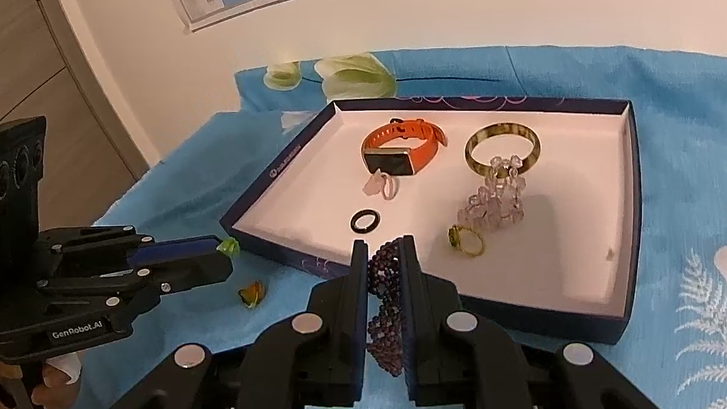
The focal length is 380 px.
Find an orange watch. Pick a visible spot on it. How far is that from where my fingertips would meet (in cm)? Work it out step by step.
Where the fingertips would meet: pixel (383, 262), depth ≈ 12.9 cm
Orange watch: pixel (400, 161), depth ≈ 30.1 cm
Forward = object depth - fingertip depth = 30.1 - 12.9 = 17.2 cm
Right of the fingertips ≈ 1.5 cm
Down from the fingertips ≈ -3.4 cm
Straight-line distance = √(forward² + right² + down²) = √(17.2² + 1.5² + (-3.4)²) = 17.6 cm
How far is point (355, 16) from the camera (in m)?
0.43
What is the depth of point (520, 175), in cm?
25.7
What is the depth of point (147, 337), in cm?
24.2
